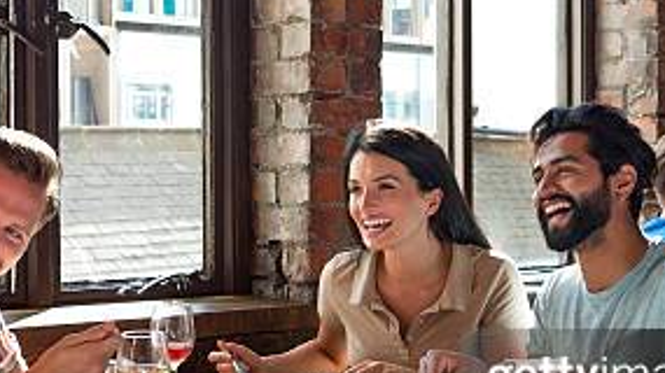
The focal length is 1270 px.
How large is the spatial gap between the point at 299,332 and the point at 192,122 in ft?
2.03

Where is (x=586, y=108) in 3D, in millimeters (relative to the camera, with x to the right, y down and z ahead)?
(469, -144, 2362)

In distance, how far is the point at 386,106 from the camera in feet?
12.3

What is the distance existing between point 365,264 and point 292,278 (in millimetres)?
559

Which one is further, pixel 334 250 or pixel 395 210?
pixel 334 250

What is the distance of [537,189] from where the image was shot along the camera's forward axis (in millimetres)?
2335

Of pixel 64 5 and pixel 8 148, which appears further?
pixel 64 5

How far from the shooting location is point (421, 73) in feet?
12.7

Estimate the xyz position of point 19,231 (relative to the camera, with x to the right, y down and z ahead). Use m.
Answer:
(-0.51, 0.07, 2.08)

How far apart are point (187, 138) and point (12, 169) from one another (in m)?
1.29

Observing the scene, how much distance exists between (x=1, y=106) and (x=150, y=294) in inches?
23.7

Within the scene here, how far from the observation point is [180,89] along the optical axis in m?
3.33

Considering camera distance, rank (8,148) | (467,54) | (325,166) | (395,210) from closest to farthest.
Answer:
(8,148), (395,210), (325,166), (467,54)

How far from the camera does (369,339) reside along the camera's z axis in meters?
2.71

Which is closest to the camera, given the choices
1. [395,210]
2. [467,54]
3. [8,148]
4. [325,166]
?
[8,148]

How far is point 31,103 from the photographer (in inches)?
120

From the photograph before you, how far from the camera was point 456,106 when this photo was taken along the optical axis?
12.8 feet

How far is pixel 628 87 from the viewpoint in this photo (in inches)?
173

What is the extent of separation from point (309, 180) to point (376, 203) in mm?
586

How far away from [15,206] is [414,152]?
3.22ft

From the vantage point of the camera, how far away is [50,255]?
3046 millimetres

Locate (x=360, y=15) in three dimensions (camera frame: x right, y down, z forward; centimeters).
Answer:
(7, -45, 340)
